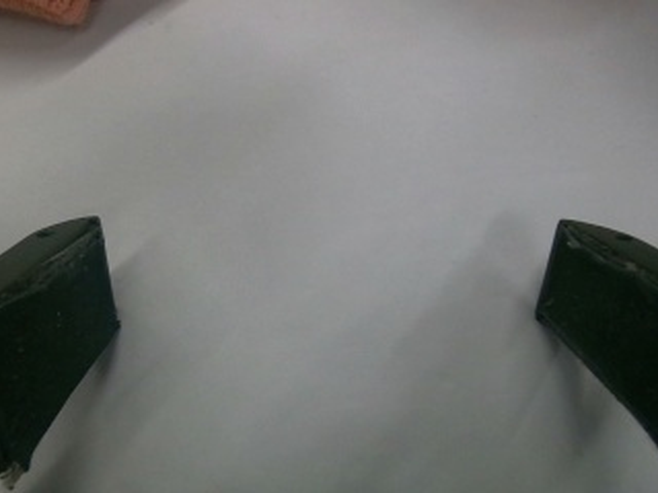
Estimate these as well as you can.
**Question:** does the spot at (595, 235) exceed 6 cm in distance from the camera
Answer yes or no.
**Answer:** Yes

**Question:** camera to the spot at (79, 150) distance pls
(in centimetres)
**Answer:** 10.7

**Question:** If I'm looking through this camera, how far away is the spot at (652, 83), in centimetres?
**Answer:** 13.5

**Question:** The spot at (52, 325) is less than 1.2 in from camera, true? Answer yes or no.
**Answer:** No

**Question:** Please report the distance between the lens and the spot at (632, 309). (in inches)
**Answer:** 2.8

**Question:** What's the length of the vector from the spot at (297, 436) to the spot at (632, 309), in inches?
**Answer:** 2.4

